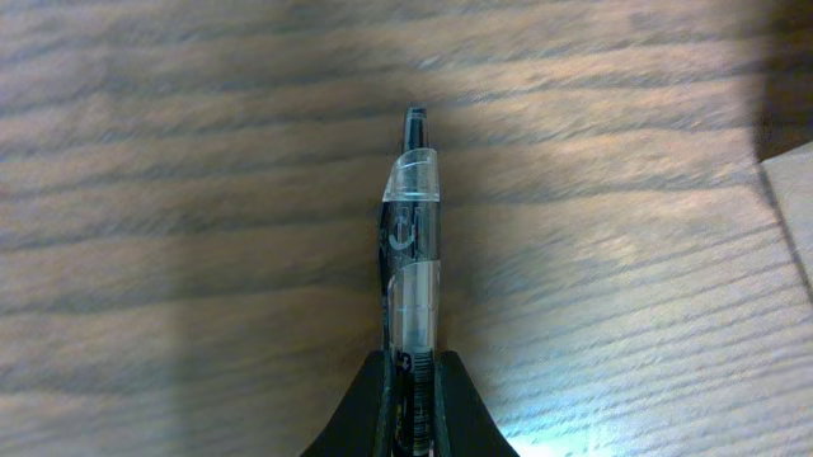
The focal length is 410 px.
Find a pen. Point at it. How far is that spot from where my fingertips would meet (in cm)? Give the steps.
Where the fingertips would meet: pixel (406, 374), depth ≈ 9.5 cm
Pen: pixel (410, 202), depth ≈ 8.6 cm
Ahead = object depth − fingertip depth = 8.6 − 9.5 = -0.9 cm
Right of the fingertips ≈ 0.1 cm
Down from the fingertips ≈ -3.9 cm
Distance = √(ahead² + right² + down²) = √((-0.9)² + 0.1² + (-3.9)²) = 4.0 cm
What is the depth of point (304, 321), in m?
0.097
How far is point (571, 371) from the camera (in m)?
0.101
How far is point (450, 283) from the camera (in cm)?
9.9
